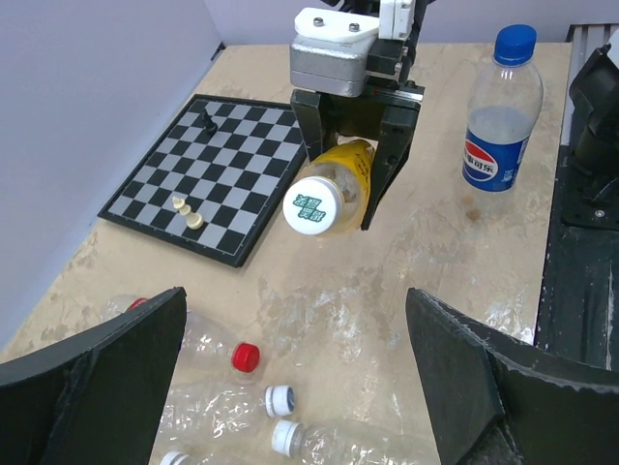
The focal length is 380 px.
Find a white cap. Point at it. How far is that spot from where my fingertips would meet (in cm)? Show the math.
Where the fingertips would meet: pixel (294, 298), depth ≈ 14.8 cm
White cap: pixel (312, 220), depth ≈ 20.6 cm
Ahead = object depth - fingertip depth = 20.6 - 14.8 = 5.8 cm
Right of the fingertips ≈ 0.7 cm
Down from the fingertips ≈ -3.3 cm
Distance = √(ahead² + right² + down²) = √(5.8² + 0.7² + (-3.3)²) = 6.7 cm
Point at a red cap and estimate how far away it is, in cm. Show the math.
Pixel: (246, 357)
Edge pixels: (241, 371), (250, 344)
Apparent size = √((250 - 241)² + (371 - 344)²) = 28 px
Actual size ≈ 3.0 cm
Depth = focal length × actual size / apparent size = 380 × 3.0 / 28 = 40.7 cm
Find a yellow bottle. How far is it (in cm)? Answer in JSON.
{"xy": [325, 202], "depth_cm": 20.2}
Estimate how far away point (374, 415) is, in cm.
39.7
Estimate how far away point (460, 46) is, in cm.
67.5
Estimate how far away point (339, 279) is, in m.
0.491
